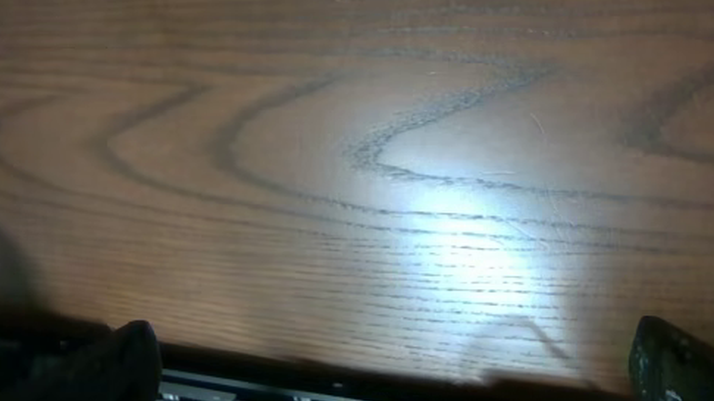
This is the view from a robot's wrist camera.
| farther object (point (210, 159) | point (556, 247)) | point (210, 159) |
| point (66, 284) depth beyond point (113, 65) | 10 cm |
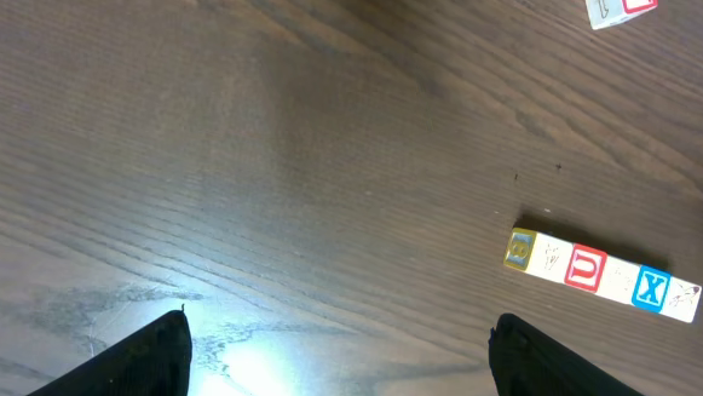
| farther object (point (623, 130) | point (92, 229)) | point (623, 130) |
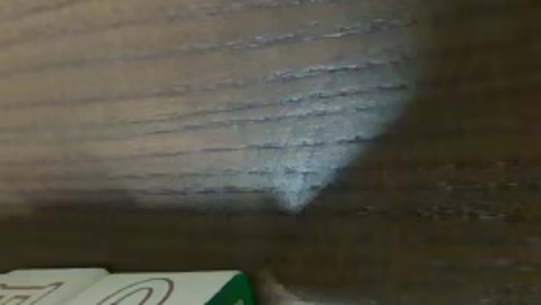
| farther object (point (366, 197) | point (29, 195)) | point (29, 195) |
